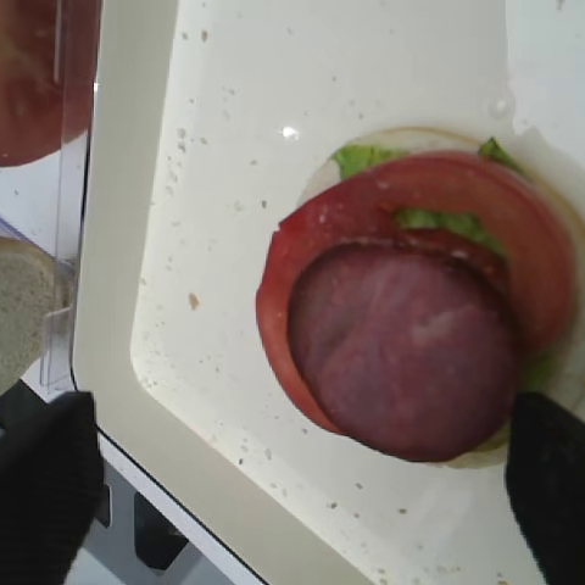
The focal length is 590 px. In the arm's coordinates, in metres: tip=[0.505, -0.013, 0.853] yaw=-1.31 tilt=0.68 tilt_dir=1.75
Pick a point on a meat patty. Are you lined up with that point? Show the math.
Meat patty: at (400, 347)
Going straight down, the gripper lands at: (389, 377)
Gap right in the picture ≈ 0.002 m
Gap up in the picture ≈ 0.008 m
Picture right, in the arm's axes = (cos(yaw), sin(yaw)) = (cos(-1.31), sin(-1.31)) = (0.258, -0.966)
Picture up, in the arm's axes = (-sin(yaw), cos(yaw)) = (0.966, 0.258)
Move = gap right * picture right + gap up * picture up = 0.002 * (0.258, -0.966) + 0.008 * (0.966, 0.258) = (0.008, 0.000) m
New position = tip + move = (0.505, -0.013) + (0.008, 0.000) = (0.513, -0.013) m
Length of the move = sqrt(0.008^2 + 0.000^2) = 0.008 m
Lined up (within 0.02 m)? 0.008 < 0.02, so yes
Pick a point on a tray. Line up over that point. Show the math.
Tray: at (204, 184)
Going straight down, the gripper lands at: (389, 377)
Gap right in the picture ≈ -0.099 m
Gap up in the picture ≈ 0.031 m
Picture right, in the arm's axes = (cos(yaw), sin(yaw)) = (cos(-1.31), sin(-1.31)) = (0.258, -0.966)
Picture up, in the arm's axes = (-sin(yaw), cos(yaw)) = (0.966, 0.258)
Move = gap right * picture right + gap up * picture up = -0.099 * (0.258, -0.966) + 0.031 * (0.966, 0.258) = (0.004, 0.104) m
New position = tip + move = (0.505, -0.013) + (0.004, 0.104) = (0.509, 0.091) m
Length of the move = sqrt(0.004^2 + 0.104^2) = 0.104 m
Lined up to begin with (within 0.02 m)? 0.104 >= 0.02, so no
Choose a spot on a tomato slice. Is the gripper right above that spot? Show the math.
Tomato slice: at (497, 227)
Going straight down, the gripper lands at: (389, 377)
Gap right in the picture ≈ 0.017 m
Gap up in the picture ≈ 0.038 m
Picture right, in the arm's axes = (cos(yaw), sin(yaw)) = (cos(-1.31), sin(-1.31)) = (0.258, -0.966)
Picture up, in the arm's axes = (-sin(yaw), cos(yaw)) = (0.966, 0.258)
Move = gap right * picture right + gap up * picture up = 0.017 * (0.258, -0.966) + 0.038 * (0.966, 0.258) = (0.041, -0.007) m
New position = tip + move = (0.505, -0.013) + (0.041, -0.007) = (0.546, -0.020) m
Length of the move = sqrt(0.041^2 + (-0.007)^2) = 0.042 m
Lined up (within 0.02 m)? 0.042 >= 0.02, so no
